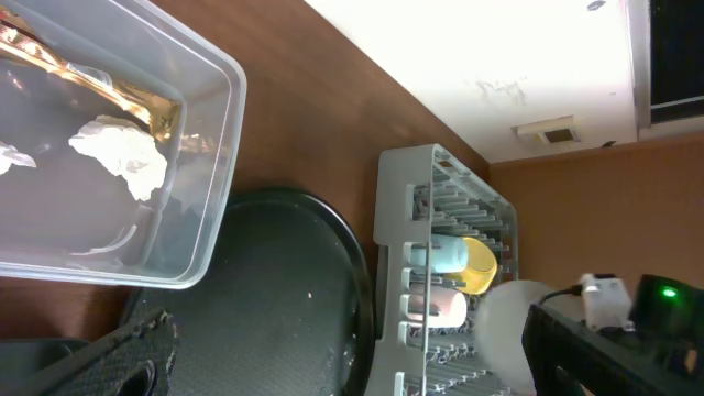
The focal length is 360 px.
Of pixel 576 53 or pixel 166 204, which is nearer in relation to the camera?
pixel 166 204

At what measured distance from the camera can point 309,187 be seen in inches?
19.68

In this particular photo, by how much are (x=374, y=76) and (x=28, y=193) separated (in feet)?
1.742

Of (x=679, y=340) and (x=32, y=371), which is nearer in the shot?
(x=32, y=371)

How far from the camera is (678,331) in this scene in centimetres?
38.9

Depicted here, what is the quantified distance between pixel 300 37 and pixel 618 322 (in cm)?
57.7

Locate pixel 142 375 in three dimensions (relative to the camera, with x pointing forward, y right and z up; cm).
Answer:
(8.2, -4.9, -4.1)

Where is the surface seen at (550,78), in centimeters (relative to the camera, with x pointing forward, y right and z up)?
(66.7, 37.2, 22.6)

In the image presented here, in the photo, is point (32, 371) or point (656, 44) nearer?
point (32, 371)

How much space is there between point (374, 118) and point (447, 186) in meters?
0.203

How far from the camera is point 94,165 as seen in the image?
292 mm

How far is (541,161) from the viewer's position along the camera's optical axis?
102.9 cm

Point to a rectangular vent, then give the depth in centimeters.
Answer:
(549, 135), 87.2 centimeters

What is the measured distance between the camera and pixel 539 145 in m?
0.935

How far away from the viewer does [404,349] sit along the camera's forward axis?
1.709 feet

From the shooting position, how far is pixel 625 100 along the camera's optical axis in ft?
2.375

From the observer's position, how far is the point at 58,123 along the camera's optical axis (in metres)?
0.274

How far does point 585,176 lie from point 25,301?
1.115 meters
